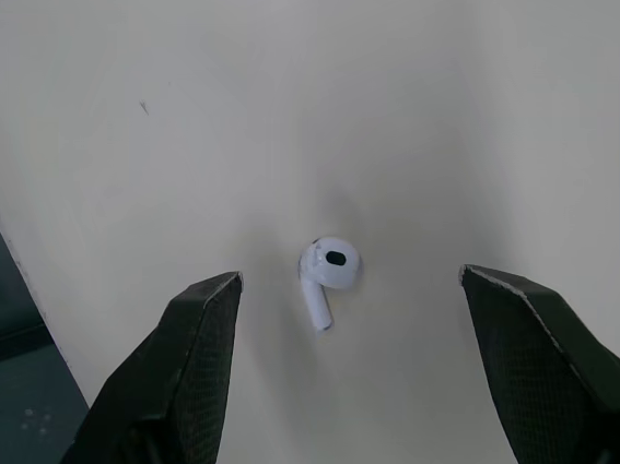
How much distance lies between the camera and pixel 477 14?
11.0 cm

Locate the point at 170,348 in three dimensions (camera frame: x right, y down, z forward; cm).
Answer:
(-2.2, 1.8, 6.6)

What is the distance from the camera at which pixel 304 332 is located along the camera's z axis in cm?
12.7

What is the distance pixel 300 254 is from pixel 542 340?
0.07m

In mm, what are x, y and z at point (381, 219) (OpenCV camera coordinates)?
(20, -3, 120)

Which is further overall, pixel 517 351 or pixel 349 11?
pixel 349 11

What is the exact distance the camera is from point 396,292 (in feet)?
0.41

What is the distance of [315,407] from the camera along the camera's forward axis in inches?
5.17

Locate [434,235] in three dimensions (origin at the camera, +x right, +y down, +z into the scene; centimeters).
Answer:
(3.5, 0.1, 12.1)

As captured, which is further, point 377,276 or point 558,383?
point 377,276

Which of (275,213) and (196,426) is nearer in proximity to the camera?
(196,426)

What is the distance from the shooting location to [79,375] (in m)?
0.13

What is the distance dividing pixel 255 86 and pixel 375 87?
0.03 meters

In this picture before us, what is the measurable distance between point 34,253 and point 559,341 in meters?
0.13

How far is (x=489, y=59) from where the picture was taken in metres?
0.11

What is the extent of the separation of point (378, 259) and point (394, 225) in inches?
0.42

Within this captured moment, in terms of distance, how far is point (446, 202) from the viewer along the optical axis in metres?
0.12

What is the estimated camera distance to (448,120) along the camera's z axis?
116mm

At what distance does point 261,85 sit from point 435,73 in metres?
0.05

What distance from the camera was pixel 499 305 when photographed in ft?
0.27
